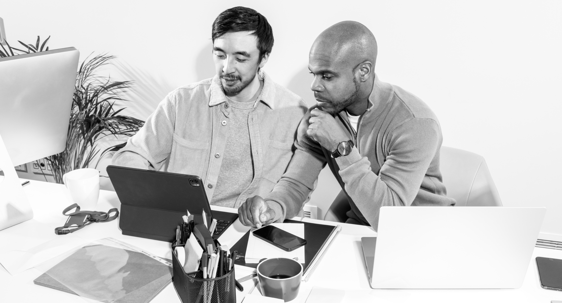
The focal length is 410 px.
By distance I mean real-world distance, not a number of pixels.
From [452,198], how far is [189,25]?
5.49ft

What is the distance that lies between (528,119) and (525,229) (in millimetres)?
1289

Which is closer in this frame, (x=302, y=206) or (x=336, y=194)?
(x=302, y=206)

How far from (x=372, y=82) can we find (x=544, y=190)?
1.22 meters

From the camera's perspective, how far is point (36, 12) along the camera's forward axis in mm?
2648

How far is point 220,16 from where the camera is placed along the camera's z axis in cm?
171

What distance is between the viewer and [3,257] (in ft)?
3.68

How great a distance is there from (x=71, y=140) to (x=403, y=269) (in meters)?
2.18

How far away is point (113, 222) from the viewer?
132 cm

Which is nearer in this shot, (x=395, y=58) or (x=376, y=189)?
(x=376, y=189)

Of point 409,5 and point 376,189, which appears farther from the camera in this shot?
point 409,5

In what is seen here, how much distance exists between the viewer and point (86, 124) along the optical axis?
2.46 m

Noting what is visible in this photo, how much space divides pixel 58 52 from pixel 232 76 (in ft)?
2.08

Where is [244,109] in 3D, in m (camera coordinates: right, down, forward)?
(-0.16, -0.18, 1.77)

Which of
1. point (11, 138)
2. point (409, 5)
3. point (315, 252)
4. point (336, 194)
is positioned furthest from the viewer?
point (336, 194)

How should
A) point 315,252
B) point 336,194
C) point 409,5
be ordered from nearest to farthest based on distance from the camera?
point 315,252 → point 409,5 → point 336,194

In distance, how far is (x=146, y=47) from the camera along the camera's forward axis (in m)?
2.48

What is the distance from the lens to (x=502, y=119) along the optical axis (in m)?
2.02

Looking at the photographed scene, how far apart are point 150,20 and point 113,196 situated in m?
1.31

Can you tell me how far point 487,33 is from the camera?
1.93 metres

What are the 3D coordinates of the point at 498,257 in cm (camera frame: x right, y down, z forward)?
(49, 24, 94)

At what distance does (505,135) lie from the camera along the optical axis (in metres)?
2.04

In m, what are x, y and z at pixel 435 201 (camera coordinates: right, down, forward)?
(0.54, 0.17, 1.44)
